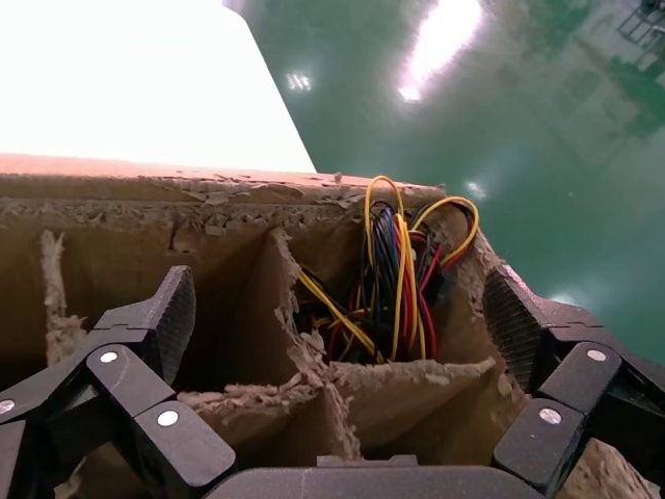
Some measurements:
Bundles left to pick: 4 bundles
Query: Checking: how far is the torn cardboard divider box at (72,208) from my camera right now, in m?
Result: The depth is 0.169 m.
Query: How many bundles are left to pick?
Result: 4 bundles
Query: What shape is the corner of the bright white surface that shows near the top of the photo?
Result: The corner of the white surface is rounded.
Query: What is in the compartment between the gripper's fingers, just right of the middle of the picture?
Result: It is a bundle of thin electrical wires.
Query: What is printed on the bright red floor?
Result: The floor is green, not red.
